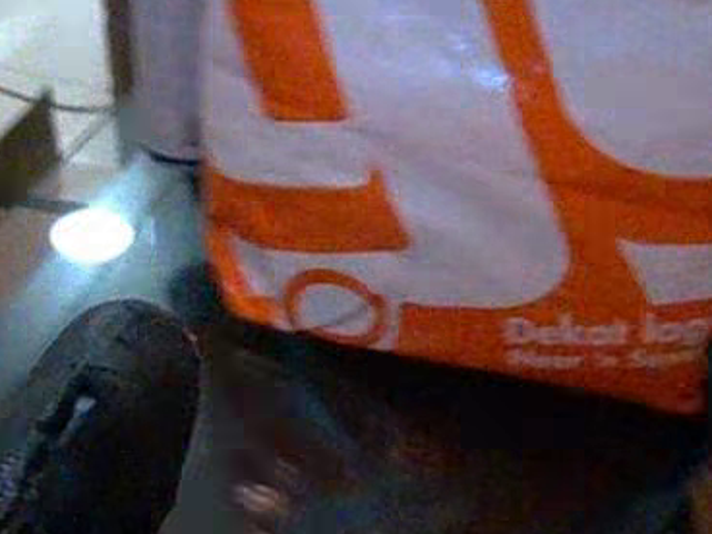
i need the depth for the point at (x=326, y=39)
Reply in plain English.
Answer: About 32.0cm.
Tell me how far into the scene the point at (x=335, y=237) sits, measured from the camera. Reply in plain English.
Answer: It's 37.1cm away.
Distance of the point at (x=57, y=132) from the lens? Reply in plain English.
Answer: I'd estimate 110.1cm.
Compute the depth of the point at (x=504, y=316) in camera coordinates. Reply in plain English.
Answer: It's 37.1cm away.
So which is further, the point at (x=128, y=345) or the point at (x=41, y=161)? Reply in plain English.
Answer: The point at (x=41, y=161) sits farther back.
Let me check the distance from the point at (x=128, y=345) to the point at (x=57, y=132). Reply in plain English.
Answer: Just about 110.3cm.
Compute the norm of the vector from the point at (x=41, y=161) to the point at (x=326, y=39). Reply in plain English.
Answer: Best guess: 85.2cm.
